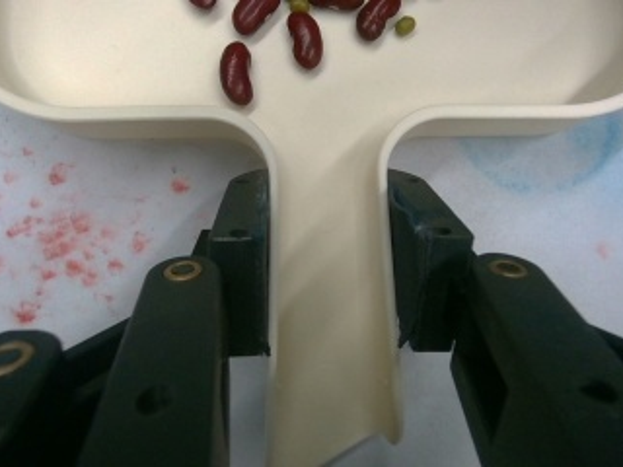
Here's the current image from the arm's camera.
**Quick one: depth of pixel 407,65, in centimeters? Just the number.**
10.9

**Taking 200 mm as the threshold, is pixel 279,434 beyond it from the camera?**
no

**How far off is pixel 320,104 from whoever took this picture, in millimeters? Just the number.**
106

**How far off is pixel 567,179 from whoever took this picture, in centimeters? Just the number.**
11.4

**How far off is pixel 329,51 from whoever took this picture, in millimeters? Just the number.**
108

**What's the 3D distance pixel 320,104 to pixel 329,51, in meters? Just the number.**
0.014

